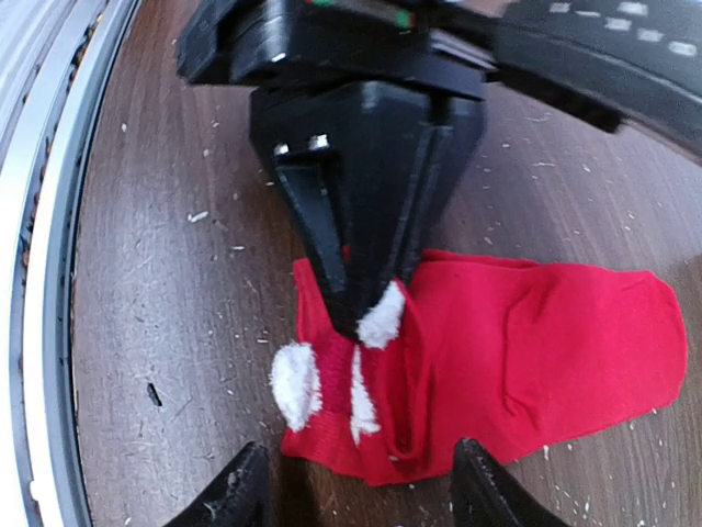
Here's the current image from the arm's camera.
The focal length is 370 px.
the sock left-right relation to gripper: right
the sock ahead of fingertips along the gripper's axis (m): 0.048
